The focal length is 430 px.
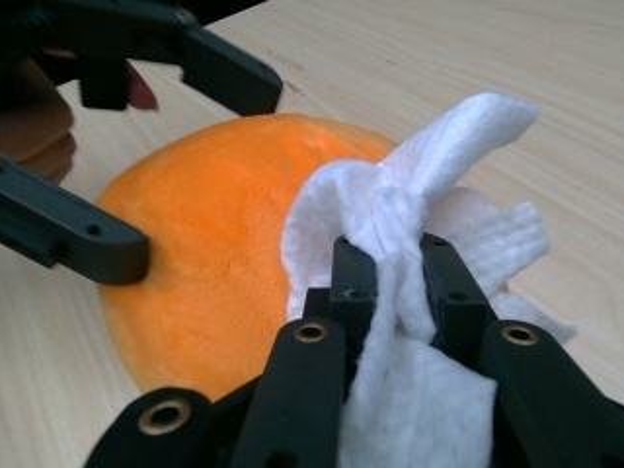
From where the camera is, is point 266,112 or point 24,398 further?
point 24,398

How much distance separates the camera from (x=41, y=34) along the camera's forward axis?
0.508 ft

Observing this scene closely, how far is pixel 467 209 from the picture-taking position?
13.0 cm

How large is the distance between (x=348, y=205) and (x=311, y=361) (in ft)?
0.150

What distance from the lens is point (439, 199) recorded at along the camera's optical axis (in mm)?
117

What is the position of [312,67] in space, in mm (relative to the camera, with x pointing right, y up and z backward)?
(2, 146, -373)

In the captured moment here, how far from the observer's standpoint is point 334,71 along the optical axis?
0.361 meters

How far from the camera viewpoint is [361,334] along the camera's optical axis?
0.251 feet

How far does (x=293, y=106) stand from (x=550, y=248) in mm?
216

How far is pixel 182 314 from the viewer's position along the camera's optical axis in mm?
107

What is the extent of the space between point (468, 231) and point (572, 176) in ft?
0.502

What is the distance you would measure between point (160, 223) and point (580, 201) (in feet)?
0.698

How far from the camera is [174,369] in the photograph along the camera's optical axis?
10.6cm

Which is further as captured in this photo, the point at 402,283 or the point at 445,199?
the point at 445,199

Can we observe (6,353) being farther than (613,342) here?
Yes

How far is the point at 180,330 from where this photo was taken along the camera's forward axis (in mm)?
106

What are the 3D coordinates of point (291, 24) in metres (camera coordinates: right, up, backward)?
(-0.020, 0.219, -0.443)
